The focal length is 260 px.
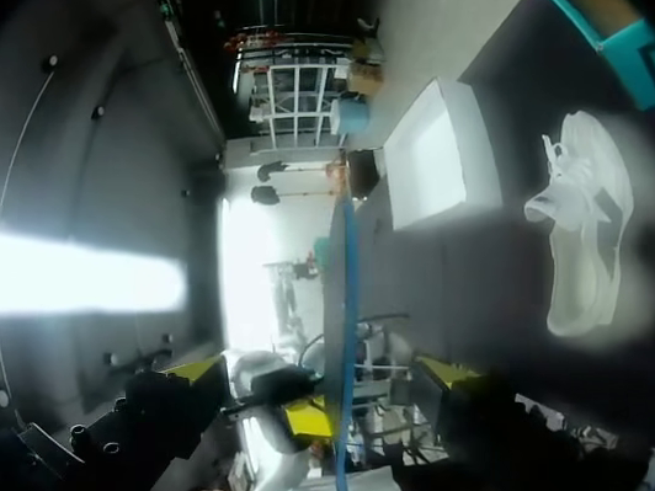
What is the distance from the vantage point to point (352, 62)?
8.890 ft

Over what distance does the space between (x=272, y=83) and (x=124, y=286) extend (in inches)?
131.82

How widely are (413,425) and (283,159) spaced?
472.9 centimetres

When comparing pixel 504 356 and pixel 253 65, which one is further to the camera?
pixel 253 65

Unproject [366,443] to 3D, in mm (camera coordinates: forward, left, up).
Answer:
(1577, -311, -1531)

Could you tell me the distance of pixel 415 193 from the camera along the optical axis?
61.1 cm

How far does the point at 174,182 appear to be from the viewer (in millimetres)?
3632

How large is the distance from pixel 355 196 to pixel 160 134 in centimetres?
326.4

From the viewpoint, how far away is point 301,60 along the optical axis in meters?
2.652

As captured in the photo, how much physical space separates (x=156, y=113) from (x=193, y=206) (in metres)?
2.056

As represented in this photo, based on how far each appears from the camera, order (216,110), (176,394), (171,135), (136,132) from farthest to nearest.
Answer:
1. (216,110)
2. (171,135)
3. (136,132)
4. (176,394)

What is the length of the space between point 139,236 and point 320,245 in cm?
245.4

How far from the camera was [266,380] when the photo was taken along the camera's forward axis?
245 mm

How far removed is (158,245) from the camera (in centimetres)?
329.1

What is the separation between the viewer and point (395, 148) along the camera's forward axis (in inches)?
27.76

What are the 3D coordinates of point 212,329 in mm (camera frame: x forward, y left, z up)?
(4282, 2129, -1514)

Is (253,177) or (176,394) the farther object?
(253,177)

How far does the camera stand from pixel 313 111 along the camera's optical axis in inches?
152.50

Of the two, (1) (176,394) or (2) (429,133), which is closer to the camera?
(1) (176,394)

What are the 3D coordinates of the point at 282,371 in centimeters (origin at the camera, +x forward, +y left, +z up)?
(26.5, 5.1, -14.0)

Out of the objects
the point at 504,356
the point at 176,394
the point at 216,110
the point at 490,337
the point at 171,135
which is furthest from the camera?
the point at 216,110

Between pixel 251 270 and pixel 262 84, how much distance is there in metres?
3.280

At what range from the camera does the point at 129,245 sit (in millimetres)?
2622
